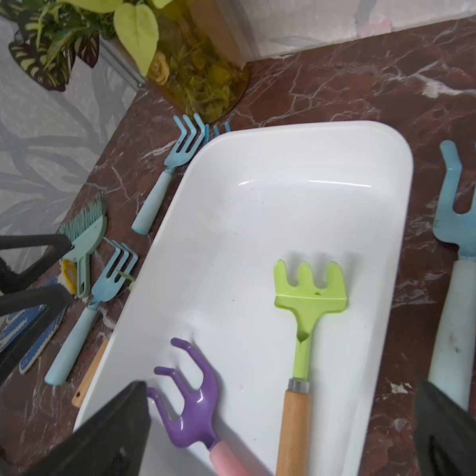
[request] Would pushing the wooden handle @ (295, 420) toward the pink handle @ (221, 450) send it rightward in this image?
[reply] No
[request] Which way would a fan aimed from the wooden handle @ (295, 420) at the pink handle @ (221, 450) push the air, right or left as seen by the camera?
[reply] Left
